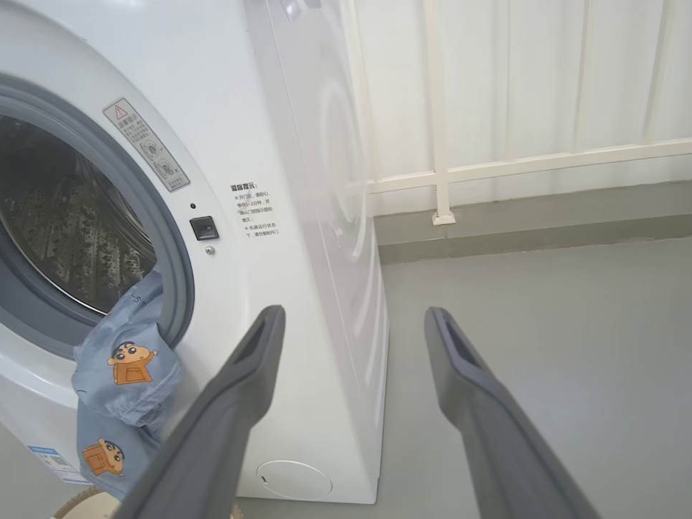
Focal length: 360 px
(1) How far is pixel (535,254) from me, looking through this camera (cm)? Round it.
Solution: about 106 cm
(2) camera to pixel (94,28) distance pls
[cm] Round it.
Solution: about 25 cm
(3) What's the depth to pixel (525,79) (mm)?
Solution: about 1039 mm
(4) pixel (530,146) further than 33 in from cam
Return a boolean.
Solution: true
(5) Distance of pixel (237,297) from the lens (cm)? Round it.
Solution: about 35 cm
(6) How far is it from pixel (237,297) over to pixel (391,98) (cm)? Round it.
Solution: about 95 cm
